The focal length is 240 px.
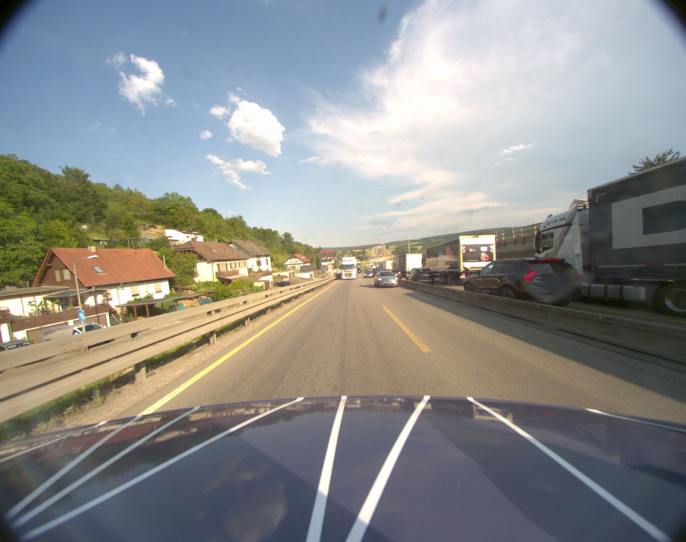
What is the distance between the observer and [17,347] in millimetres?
17688

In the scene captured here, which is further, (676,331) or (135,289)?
(135,289)

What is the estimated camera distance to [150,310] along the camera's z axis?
99.8 ft

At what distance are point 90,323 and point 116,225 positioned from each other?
182ft

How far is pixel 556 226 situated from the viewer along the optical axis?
9.88 meters

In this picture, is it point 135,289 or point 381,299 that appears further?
point 135,289

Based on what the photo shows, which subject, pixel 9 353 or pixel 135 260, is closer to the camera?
pixel 9 353

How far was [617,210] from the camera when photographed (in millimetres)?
7574

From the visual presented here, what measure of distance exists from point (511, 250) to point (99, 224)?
99047 millimetres

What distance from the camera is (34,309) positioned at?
25422 mm

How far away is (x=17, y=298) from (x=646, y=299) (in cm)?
4456

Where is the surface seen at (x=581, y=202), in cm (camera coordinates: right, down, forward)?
(887, -254, 909)

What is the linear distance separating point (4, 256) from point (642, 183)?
1953 inches

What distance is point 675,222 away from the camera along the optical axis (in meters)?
6.27

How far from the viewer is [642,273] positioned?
6.95 metres

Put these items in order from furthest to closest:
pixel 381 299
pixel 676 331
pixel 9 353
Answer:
1. pixel 9 353
2. pixel 381 299
3. pixel 676 331

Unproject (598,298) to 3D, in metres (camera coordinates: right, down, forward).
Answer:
(8.67, 0.94, 8.26)

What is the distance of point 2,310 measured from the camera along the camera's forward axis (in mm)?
20149

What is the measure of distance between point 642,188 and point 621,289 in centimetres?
299

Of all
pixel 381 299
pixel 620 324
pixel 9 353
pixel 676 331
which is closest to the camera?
pixel 676 331

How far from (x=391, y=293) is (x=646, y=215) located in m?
11.4

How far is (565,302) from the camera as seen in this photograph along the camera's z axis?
716cm

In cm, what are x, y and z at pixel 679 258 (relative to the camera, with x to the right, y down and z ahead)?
(852, -32, 616)
